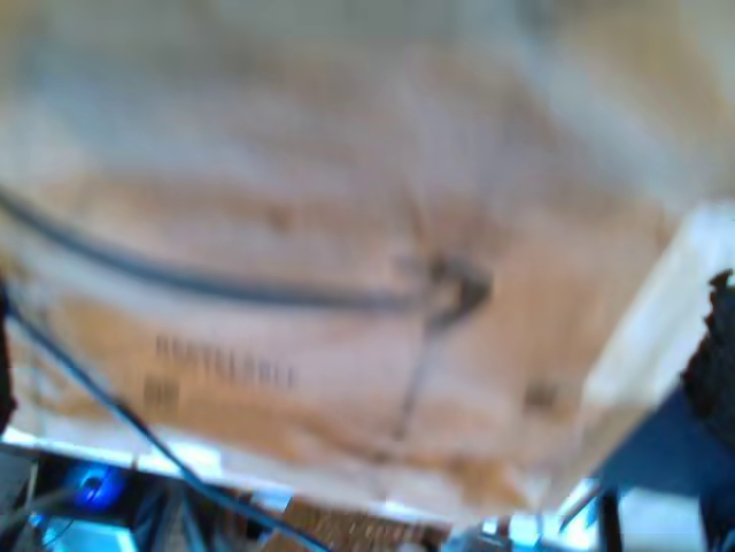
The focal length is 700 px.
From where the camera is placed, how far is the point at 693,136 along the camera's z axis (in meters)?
0.287

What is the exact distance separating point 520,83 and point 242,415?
0.991 ft

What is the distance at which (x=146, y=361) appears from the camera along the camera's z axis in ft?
1.489

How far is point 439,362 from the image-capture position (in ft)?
1.344

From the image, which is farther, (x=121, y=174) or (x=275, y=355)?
(x=275, y=355)

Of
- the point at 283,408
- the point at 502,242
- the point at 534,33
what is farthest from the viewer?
the point at 283,408

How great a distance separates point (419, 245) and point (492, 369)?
101mm

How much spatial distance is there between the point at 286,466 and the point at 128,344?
153 millimetres

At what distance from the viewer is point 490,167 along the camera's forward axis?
0.311 m

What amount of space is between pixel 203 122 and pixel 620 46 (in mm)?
175

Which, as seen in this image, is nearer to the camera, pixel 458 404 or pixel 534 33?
pixel 534 33

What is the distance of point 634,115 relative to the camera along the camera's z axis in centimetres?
28.4

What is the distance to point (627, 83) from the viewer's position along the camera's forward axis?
0.275 m

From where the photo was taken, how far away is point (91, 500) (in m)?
1.549

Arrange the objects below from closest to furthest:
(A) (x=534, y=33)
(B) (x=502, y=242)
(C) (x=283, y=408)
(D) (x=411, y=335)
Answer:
(A) (x=534, y=33), (B) (x=502, y=242), (D) (x=411, y=335), (C) (x=283, y=408)

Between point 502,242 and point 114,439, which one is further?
point 114,439

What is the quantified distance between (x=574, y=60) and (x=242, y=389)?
292 millimetres

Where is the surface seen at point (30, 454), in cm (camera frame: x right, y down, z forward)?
(-77.1, 40.1, 162.7)

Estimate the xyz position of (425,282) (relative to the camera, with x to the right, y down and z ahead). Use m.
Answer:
(0.032, 0.001, 0.367)

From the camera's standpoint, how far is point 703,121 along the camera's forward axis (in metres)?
0.282

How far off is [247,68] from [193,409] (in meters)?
0.273

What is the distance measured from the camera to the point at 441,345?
1.309ft

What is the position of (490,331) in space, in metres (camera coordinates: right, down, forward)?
(0.069, 0.028, 0.385)
